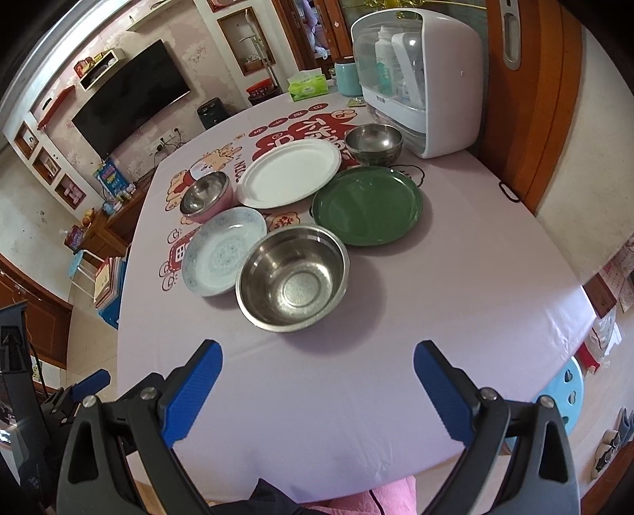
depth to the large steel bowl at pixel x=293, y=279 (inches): 14
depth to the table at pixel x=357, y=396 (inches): 10
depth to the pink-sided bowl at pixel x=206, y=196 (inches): 18
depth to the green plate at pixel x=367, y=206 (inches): 15
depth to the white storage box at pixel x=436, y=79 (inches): 10
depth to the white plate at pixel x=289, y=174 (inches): 19
